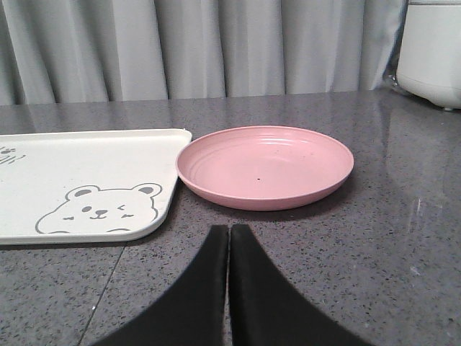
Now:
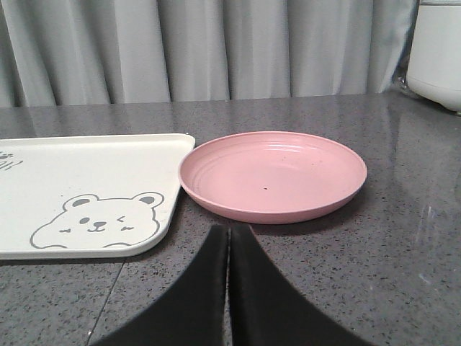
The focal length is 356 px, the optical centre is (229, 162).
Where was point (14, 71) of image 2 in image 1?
[14, 69]
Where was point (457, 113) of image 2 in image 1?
[445, 109]
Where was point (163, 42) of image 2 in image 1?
[160, 41]
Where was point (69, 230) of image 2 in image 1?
[72, 217]
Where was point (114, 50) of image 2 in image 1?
[112, 49]
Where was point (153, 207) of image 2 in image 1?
[152, 197]
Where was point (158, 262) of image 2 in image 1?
[157, 245]
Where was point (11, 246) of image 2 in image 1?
[18, 233]
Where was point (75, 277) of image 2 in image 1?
[79, 259]
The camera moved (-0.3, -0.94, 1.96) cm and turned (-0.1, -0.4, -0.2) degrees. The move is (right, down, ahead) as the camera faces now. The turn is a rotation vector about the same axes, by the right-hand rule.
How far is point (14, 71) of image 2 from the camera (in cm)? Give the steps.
In image 1: (14, 69)
Lens distortion: small
Without the rotation = (14, 69) rotated by (0.1, 0.4, 0.2) degrees = (18, 68)
Parallax in x = 18 - 14 = 4 px, too small to triangulate
Depth by eye ≈ 77.5 cm
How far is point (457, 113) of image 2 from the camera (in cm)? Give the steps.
In image 1: (445, 109)
Lens distortion: small
Without the rotation = (445, 109) rotated by (0.1, 0.4, 0.2) degrees = (449, 109)
Parallax in x = 449 - 457 = -8 px, too small to triangulate
Depth by eye ≈ 58.2 cm
